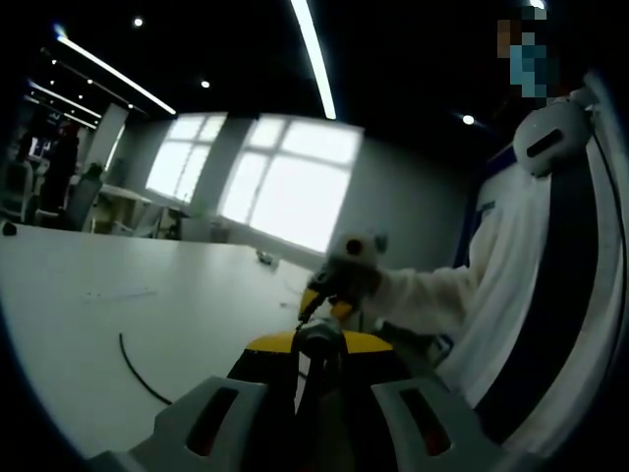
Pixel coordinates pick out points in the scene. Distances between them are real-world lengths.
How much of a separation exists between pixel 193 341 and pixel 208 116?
3.821 meters

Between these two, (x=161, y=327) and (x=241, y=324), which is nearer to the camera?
(x=161, y=327)

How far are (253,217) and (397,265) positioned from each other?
1.930 meters

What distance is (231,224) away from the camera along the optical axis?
8.938ft

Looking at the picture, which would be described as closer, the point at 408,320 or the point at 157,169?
the point at 408,320

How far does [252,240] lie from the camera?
266.4cm

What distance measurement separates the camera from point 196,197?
2806 mm

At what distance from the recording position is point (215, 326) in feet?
1.688

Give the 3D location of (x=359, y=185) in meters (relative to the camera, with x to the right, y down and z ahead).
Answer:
(0.504, -0.623, 2.424)

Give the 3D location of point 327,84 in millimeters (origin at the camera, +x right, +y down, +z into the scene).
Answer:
(101, -1492, 1634)

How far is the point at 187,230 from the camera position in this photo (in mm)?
1375

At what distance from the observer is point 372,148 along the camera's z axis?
7.900 feet

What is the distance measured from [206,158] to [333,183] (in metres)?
2.064

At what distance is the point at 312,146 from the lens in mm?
2594

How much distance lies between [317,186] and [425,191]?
1.344 metres

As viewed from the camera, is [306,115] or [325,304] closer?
[325,304]

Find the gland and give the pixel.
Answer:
(320, 339)

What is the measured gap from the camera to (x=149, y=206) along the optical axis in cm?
163.0
